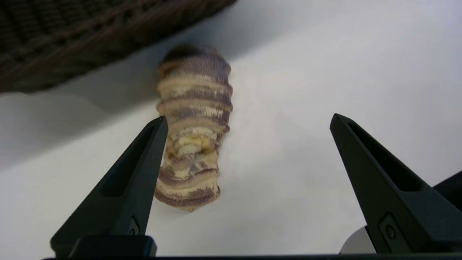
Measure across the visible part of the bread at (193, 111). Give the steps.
Real span ~ 14.5 cm
Edges: (189, 211), (197, 47)
Span in the image = sqrt((197 - 189)**2 + (211 - 47)**2) = 164 px
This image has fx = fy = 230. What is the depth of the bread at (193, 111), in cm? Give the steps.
Distance from the camera = focal length * real span / span in the image = 230 * 14.5 / 164 = 20.3 cm
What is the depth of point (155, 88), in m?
0.24
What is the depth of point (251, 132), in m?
0.25
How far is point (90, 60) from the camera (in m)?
0.20
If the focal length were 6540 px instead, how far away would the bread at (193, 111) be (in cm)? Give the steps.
Distance from the camera = focal length * real span / span in the image = 6540 * 14.5 / 164 = 578.2 cm
